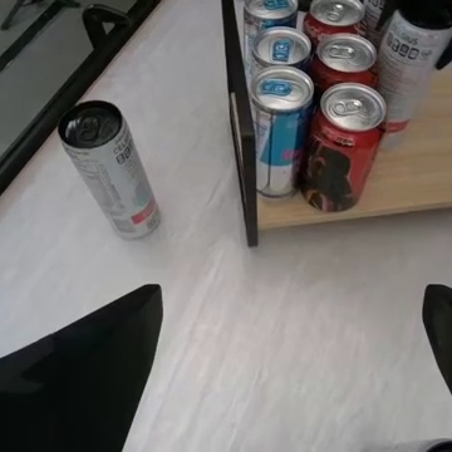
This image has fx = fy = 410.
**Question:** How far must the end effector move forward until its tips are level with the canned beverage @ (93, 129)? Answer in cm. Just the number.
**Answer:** 24.7

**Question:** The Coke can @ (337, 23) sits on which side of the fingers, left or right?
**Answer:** right

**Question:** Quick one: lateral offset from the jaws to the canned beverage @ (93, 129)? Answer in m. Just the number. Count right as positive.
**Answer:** -0.143

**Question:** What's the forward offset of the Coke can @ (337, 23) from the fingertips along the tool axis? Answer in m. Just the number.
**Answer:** 0.335

